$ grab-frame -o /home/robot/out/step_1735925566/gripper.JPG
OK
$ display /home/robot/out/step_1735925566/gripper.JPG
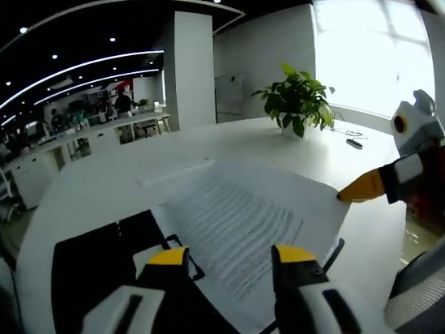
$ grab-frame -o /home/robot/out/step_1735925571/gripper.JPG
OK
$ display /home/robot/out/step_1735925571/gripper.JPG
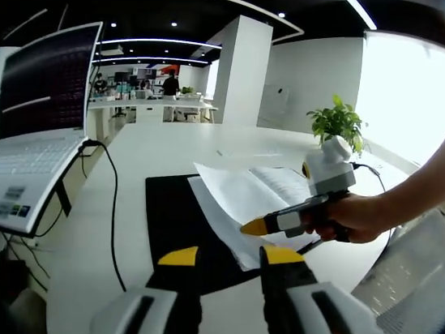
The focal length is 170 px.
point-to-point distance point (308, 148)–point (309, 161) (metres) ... 0.8
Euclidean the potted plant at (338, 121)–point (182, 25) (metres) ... 4.6
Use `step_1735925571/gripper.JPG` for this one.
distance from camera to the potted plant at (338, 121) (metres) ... 0.8
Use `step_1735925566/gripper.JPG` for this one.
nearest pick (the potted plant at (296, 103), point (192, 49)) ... potted plant at (296, 103)
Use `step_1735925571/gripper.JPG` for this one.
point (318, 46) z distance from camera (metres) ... 2.3
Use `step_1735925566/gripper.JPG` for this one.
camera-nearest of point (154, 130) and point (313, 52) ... point (313, 52)
